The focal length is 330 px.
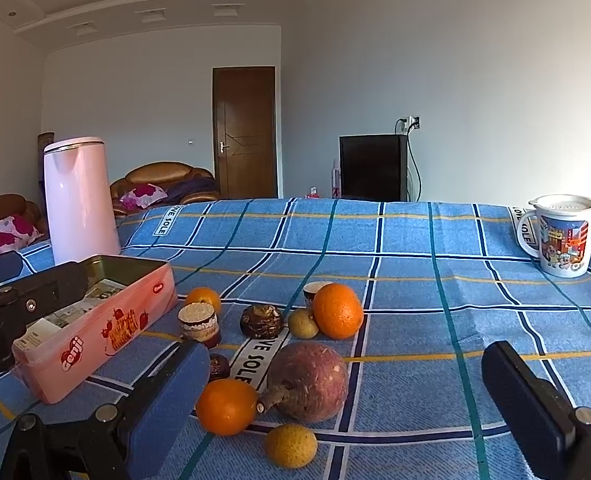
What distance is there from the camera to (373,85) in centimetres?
208.4

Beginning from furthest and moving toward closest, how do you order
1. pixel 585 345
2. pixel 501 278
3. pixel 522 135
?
pixel 522 135
pixel 501 278
pixel 585 345

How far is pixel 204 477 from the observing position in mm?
140

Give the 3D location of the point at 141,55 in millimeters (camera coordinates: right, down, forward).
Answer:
(-2165, -2453, 3609)

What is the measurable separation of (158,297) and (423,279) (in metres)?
0.295

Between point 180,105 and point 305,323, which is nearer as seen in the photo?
point 305,323

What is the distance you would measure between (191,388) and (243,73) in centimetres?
477.5

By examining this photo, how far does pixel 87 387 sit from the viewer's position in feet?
0.681

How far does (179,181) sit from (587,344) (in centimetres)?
398.5

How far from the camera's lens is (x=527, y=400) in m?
0.062

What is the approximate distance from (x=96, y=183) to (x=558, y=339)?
65.6 cm

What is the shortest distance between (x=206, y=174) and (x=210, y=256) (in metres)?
3.667

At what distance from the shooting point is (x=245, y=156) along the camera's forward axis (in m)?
4.508

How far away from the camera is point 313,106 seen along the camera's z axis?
3.219 meters

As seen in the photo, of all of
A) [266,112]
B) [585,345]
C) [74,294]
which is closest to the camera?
[74,294]

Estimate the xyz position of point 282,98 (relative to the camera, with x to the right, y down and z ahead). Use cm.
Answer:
(-23.3, -196.0, 432.4)

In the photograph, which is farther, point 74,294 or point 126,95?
point 126,95

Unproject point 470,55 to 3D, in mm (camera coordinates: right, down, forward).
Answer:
(780, -879, 1212)

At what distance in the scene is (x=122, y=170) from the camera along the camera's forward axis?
3911 mm

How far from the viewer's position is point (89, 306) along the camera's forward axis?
341 mm

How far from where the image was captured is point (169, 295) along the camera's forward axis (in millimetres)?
336

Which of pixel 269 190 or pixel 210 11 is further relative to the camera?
pixel 269 190

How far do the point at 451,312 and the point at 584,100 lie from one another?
1106 mm
